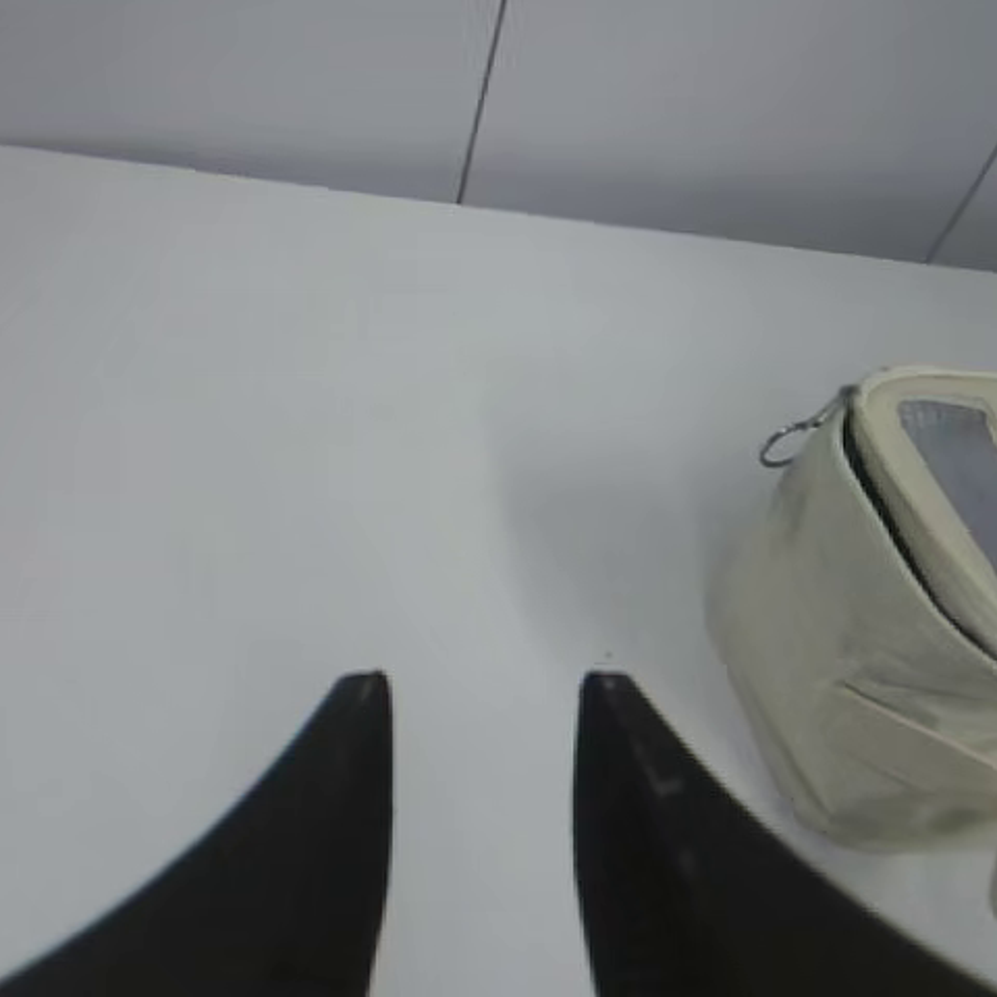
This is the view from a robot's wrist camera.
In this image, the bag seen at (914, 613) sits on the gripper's right.
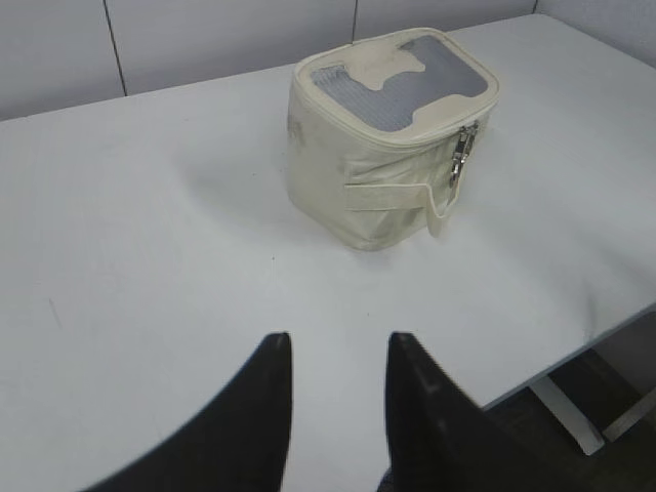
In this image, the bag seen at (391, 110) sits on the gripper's right.
